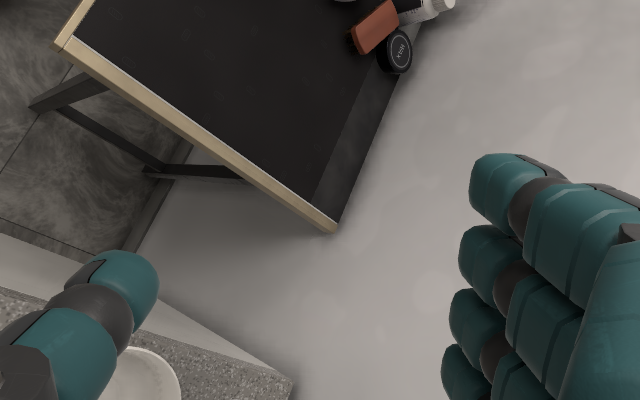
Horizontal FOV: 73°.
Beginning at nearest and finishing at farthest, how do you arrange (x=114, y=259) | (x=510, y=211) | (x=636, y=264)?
(x=636, y=264) < (x=510, y=211) < (x=114, y=259)

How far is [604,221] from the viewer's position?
3.83 inches

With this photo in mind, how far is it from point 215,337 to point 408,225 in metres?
0.36

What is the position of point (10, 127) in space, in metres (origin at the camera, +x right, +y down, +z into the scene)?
(-0.722, -0.169, 1.000)

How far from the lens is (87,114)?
1108mm

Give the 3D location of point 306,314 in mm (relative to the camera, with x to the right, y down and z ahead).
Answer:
(-20, 173, 649)

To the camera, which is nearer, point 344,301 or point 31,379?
point 31,379

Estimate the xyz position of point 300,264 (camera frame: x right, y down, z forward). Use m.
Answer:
(-0.032, 0.107, 0.709)

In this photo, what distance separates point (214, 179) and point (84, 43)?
0.51 m

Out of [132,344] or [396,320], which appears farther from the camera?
[396,320]

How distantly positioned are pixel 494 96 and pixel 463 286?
28.4 centimetres

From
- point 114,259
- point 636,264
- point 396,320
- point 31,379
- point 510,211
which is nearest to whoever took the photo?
point 636,264

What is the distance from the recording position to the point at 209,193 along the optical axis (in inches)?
40.68

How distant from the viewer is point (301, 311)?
2.159 feet

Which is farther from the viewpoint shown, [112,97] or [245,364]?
[112,97]

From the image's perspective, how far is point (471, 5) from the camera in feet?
2.44

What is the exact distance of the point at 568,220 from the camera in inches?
4.14

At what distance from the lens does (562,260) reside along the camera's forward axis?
10.7 cm

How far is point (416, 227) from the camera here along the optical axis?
59.4 cm

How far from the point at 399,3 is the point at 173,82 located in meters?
0.42

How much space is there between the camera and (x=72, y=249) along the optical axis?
1107mm

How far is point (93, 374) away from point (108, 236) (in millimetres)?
1165

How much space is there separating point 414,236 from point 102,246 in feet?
3.01
